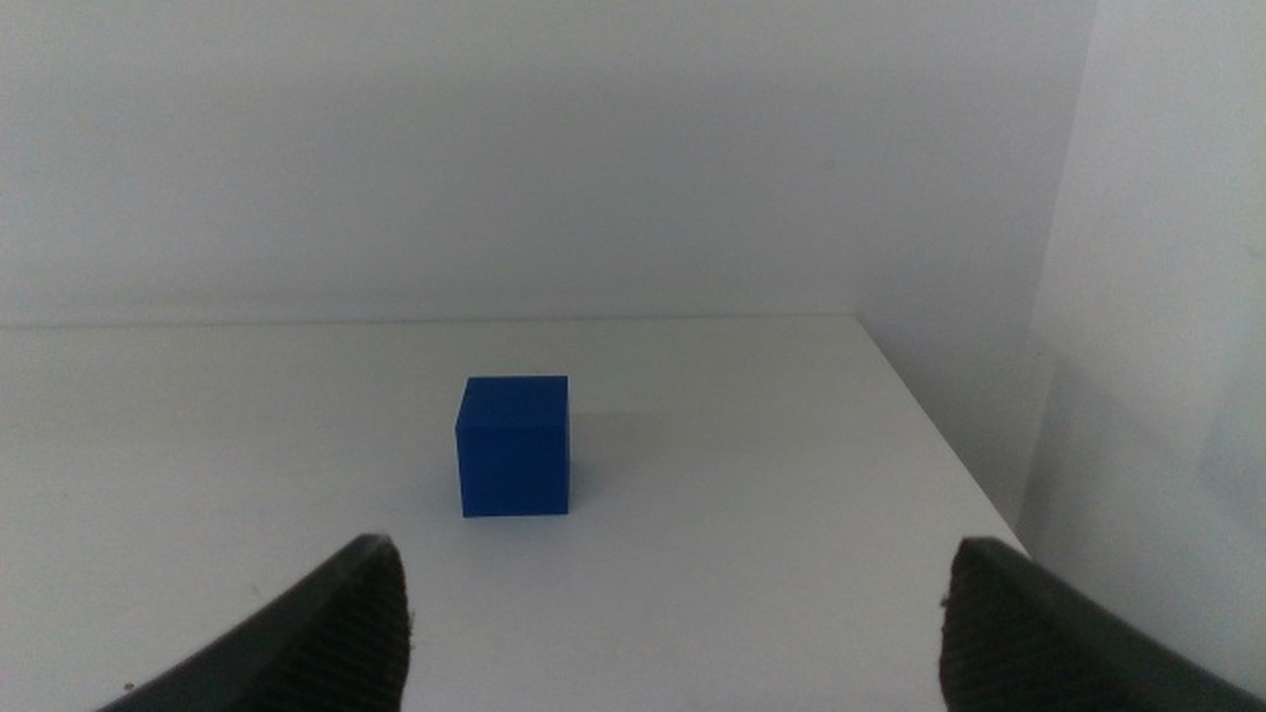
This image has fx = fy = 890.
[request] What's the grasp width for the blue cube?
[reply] 5.0 centimeters
